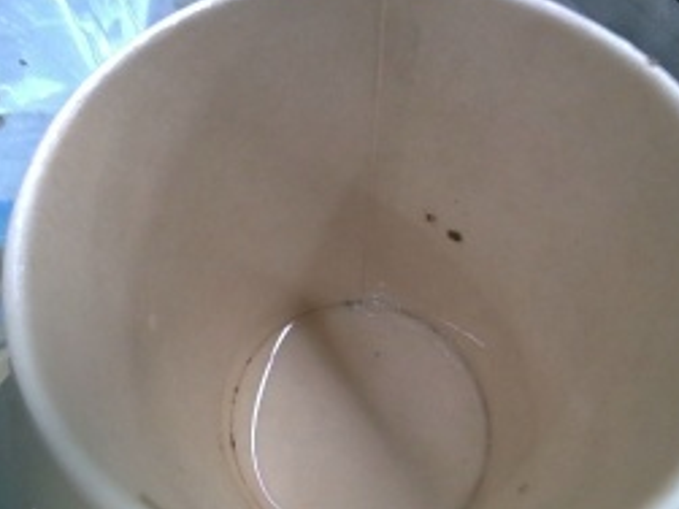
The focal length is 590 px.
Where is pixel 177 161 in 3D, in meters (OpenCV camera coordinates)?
(-0.030, -0.017, 0.108)

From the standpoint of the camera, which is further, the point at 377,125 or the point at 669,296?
the point at 377,125

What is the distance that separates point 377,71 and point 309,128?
0.064 ft

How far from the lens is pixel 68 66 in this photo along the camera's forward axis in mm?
145

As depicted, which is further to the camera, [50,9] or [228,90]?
[50,9]

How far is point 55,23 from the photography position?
0.141m

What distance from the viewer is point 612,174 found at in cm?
9.6

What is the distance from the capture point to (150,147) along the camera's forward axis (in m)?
0.102

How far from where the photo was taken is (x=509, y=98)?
0.109 m

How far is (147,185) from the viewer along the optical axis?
10.2 centimetres

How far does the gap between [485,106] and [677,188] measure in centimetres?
4.0

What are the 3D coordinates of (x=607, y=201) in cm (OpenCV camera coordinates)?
(4.3, -0.9, 9.8)

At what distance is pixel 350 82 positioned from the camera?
12.1 centimetres

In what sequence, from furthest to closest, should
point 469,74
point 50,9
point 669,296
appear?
1. point 50,9
2. point 469,74
3. point 669,296

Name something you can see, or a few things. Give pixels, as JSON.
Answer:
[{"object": "cup", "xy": [382, 277]}]

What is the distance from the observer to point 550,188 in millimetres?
111

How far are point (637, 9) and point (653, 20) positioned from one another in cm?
5.7

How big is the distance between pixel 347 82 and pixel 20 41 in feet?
0.295
